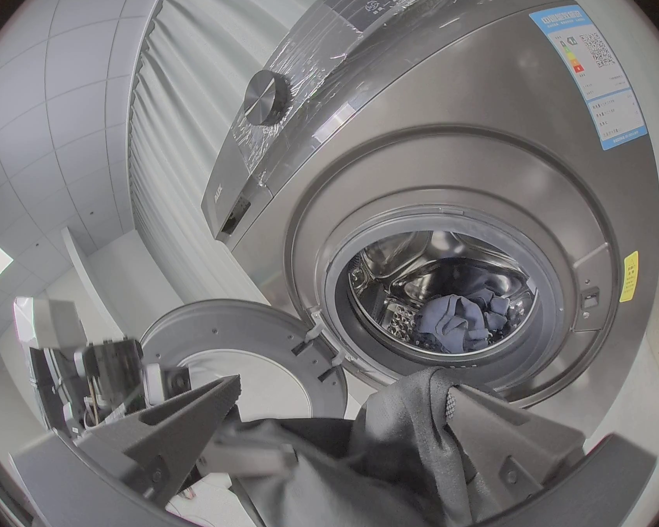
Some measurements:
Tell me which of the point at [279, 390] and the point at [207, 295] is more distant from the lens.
The point at [207, 295].
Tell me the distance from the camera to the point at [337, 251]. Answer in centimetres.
24.8 cm.
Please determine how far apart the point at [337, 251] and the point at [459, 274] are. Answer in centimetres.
45.4 cm.
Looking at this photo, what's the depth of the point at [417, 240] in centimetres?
47.0 cm.
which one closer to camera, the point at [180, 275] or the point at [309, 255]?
The point at [309, 255].
